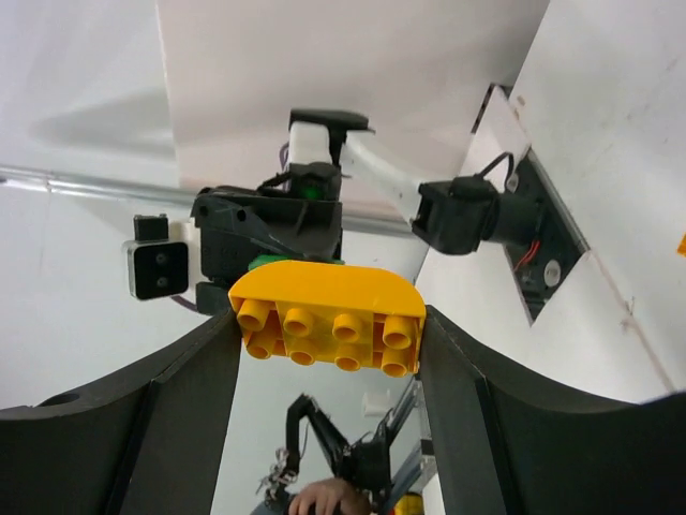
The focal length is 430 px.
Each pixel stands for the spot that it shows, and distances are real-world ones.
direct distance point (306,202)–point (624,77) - 336 millimetres
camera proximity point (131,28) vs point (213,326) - point (213,326)
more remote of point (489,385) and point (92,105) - point (92,105)
